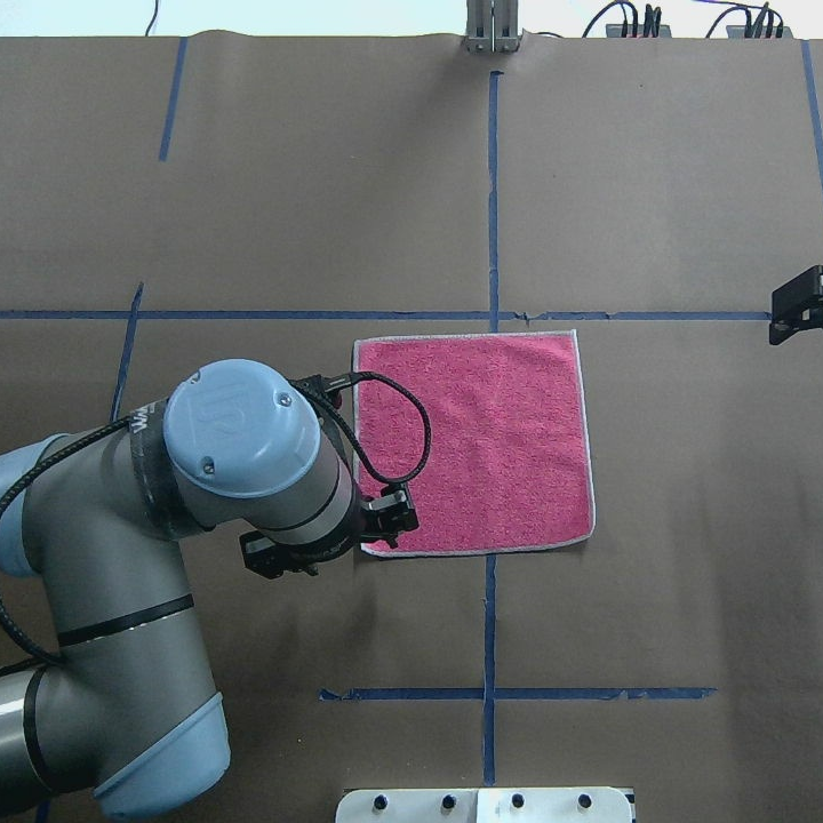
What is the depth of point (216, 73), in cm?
100.8
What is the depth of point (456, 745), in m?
0.74
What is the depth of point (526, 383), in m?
0.86
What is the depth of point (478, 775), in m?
0.73
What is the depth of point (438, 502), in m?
0.82
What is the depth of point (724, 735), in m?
0.74
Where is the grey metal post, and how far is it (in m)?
(493, 26), 0.992 m
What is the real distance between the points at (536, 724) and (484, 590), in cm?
13.3
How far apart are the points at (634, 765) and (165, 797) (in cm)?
44.5
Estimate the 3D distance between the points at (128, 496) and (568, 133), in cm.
72.2
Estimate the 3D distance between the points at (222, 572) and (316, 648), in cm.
12.3
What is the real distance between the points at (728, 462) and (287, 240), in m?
0.56
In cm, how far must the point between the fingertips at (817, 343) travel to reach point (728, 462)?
16.5
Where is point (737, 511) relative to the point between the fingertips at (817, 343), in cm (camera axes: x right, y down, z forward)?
-4.9, 16.5, 8.6
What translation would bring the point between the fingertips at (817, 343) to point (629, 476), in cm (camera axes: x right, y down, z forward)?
-15.9, 13.0, 9.7
